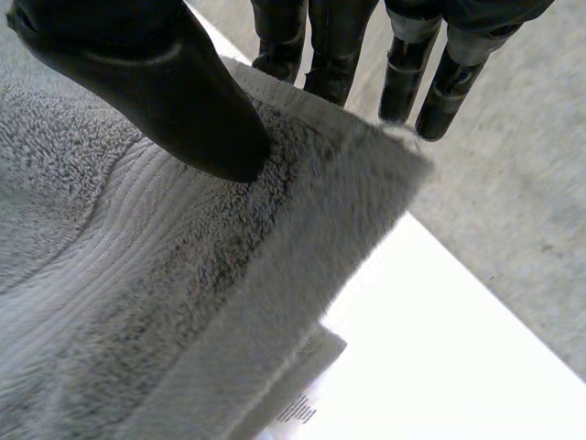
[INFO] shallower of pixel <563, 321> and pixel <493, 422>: pixel <493, 422>
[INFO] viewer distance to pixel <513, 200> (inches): 21.6
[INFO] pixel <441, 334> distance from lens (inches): 17.4
